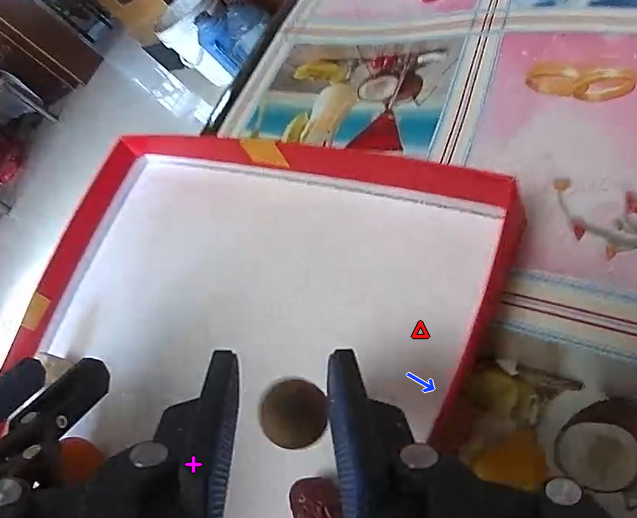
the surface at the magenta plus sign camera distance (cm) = 7.9
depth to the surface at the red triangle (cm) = 17.1
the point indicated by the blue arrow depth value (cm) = 15.9
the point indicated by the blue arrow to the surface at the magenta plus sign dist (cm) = 10.2
